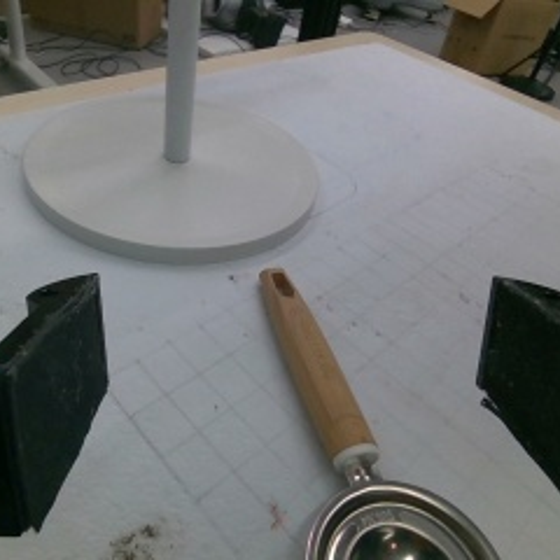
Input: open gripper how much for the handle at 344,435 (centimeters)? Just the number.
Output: 2
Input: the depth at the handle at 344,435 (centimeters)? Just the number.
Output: 21
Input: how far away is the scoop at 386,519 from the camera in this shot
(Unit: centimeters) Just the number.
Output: 20
